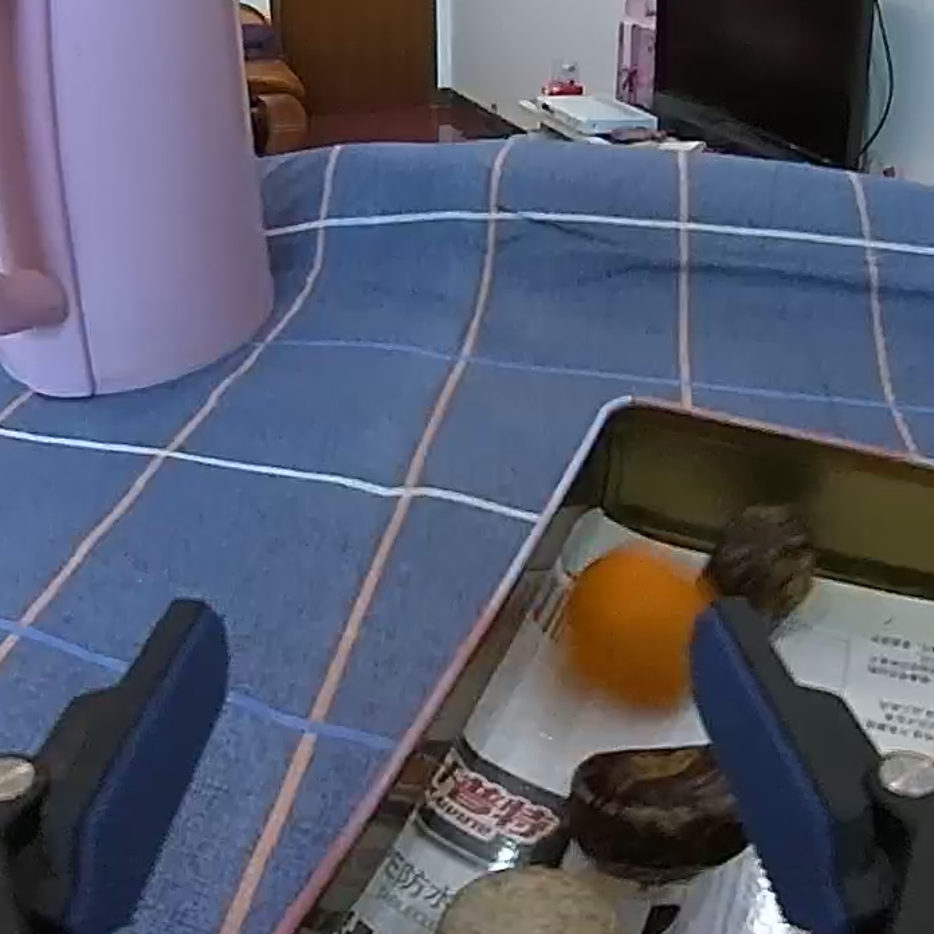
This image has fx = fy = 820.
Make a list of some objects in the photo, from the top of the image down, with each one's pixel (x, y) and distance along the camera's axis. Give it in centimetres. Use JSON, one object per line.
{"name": "brown leather sofa", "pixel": [278, 109], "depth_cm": 301.4}
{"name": "brown mushroom", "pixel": [765, 556], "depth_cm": 19.4}
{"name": "orange fruit", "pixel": [630, 616], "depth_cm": 18.1}
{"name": "brown mushroom", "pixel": [660, 816], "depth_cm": 13.2}

